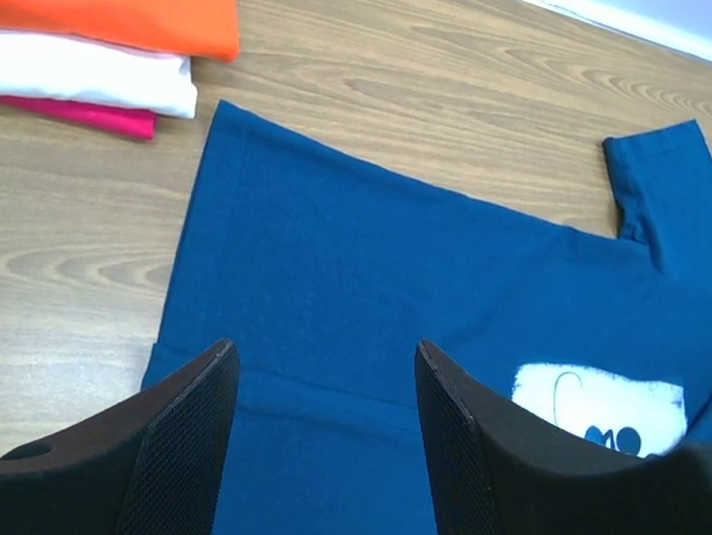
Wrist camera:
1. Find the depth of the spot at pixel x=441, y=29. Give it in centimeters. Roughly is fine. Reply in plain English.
Relative to the camera, the spot at pixel x=441, y=29 sits at a depth of 48 cm.
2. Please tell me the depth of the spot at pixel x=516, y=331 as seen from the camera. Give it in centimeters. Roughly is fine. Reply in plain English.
Along the camera's viewing axis, the spot at pixel x=516, y=331 is 42 cm out.
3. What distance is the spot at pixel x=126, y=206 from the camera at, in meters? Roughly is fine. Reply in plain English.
The spot at pixel x=126, y=206 has a depth from the camera of 0.34 m.
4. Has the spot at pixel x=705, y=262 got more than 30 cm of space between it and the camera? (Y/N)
Y.
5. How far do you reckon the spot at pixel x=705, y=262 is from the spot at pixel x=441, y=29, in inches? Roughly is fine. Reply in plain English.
The vector from the spot at pixel x=705, y=262 to the spot at pixel x=441, y=29 has a length of 13 in.
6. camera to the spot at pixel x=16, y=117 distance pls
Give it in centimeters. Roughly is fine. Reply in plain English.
The camera is separated from the spot at pixel x=16, y=117 by 33 cm.
